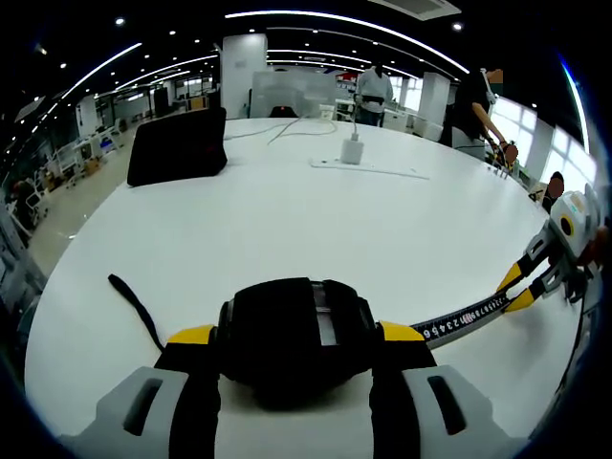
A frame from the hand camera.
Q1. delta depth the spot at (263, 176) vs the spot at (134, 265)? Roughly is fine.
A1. 17 cm

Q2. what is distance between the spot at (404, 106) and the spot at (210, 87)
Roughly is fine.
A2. 556 cm

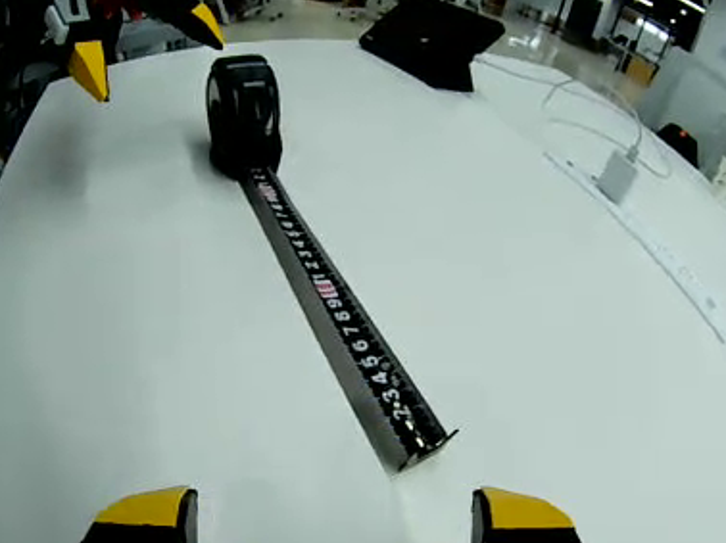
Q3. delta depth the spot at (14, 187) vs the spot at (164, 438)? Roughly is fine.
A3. 11 cm

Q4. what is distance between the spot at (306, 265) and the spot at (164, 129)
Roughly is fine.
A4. 24 cm

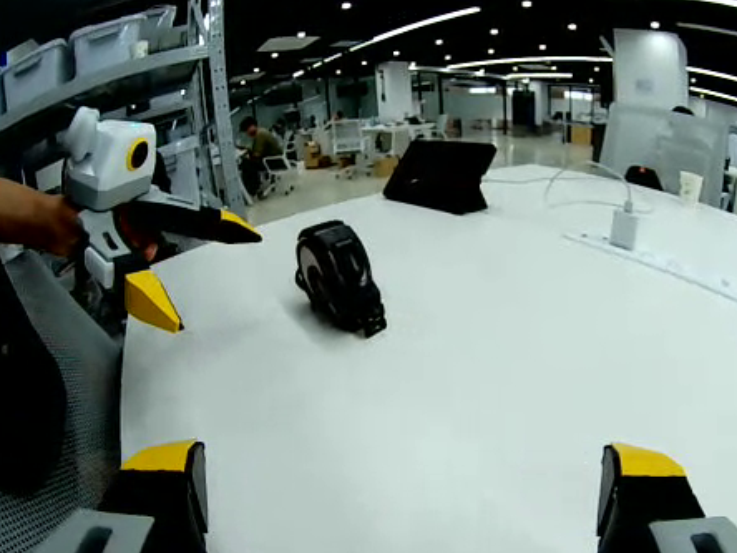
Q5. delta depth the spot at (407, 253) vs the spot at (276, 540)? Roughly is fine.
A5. 31 cm

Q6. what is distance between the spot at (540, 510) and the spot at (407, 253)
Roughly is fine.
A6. 35 cm

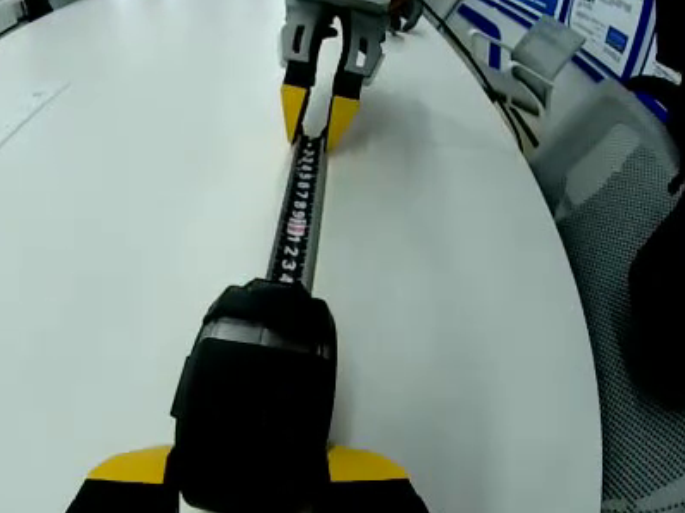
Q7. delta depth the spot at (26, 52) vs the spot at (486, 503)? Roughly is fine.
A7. 31 cm

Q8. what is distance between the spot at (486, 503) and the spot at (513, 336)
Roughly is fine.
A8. 11 cm

